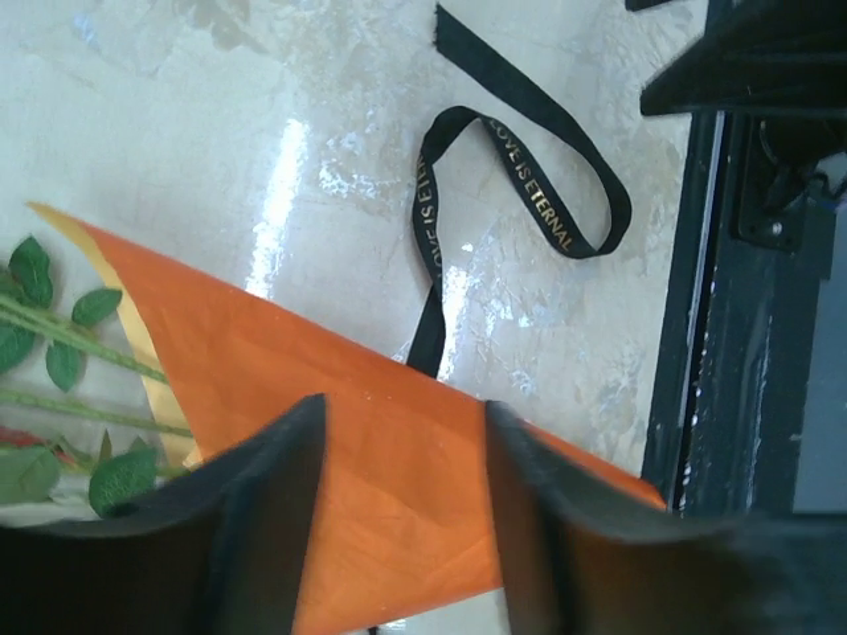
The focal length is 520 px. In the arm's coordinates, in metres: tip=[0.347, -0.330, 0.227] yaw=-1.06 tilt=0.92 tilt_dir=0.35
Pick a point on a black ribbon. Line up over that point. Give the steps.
Black ribbon: at (457, 42)
Where the gripper would land: (361, 382)
Gap right in the image ≈ 0.073 m
Gap up in the image ≈ 0.245 m
Image right, in the arm's axes = (cos(yaw), sin(yaw)) = (cos(-1.06), sin(-1.06)) = (0.489, -0.872)
Image up, in the arm's axes = (-sin(yaw), cos(yaw)) = (0.872, 0.489)
Move = gap right · image right + gap up · image up = 0.073 · (0.489, -0.872) + 0.245 · (0.872, 0.489) = (0.249, 0.056) m
Target = tip + move = (0.347, -0.330) + (0.249, 0.056) = (0.596, -0.274) m
Distance to move = √(0.249² + 0.056²) = 0.255 m
Lined up already (within 0.02 m)? 0.255 ≥ 0.02, so no
